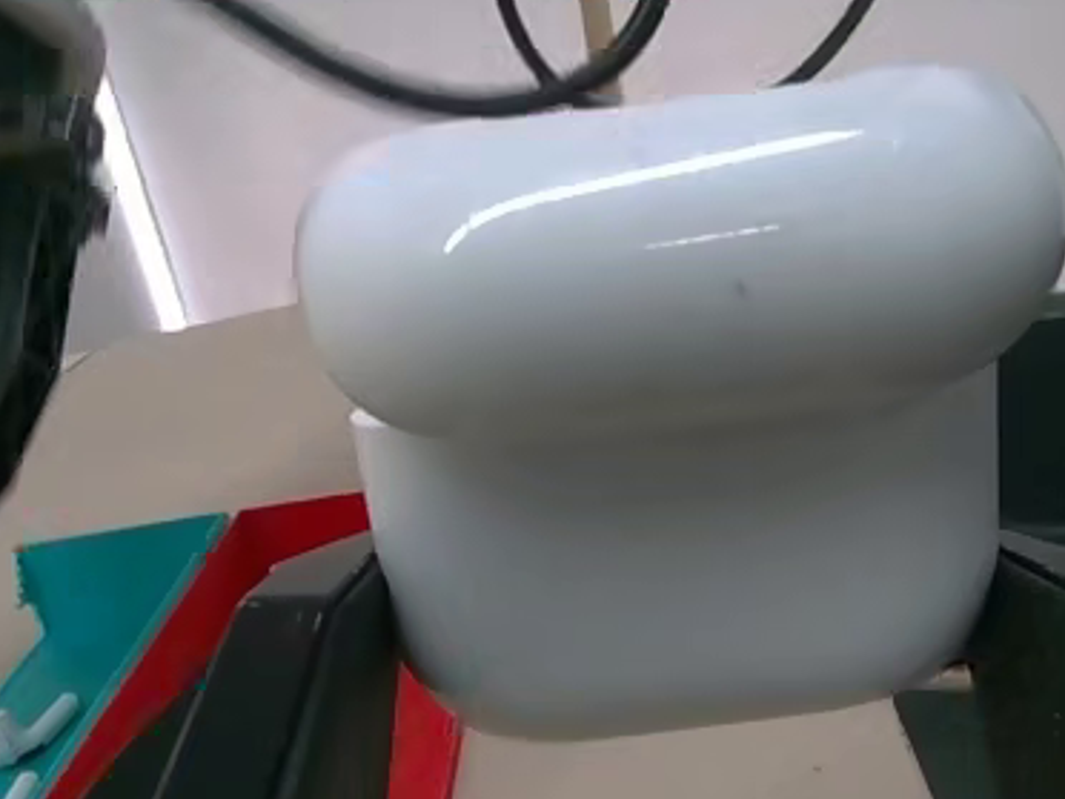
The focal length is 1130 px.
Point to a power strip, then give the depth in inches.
I'd need a view that shows the power strip, and this one doesn't.
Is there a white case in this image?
Yes.
